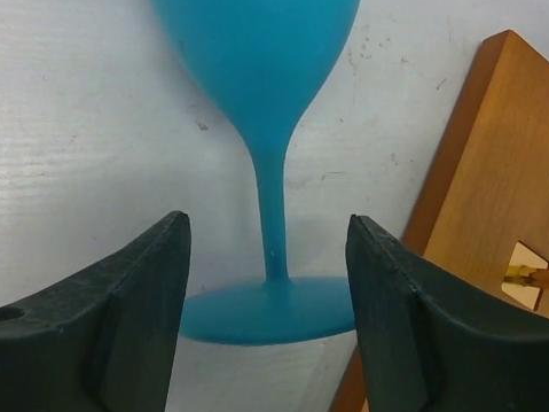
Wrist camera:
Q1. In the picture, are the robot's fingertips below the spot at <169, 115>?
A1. yes

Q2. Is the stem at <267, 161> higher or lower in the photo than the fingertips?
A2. higher

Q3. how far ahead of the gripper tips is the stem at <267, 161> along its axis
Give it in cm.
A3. 2.4

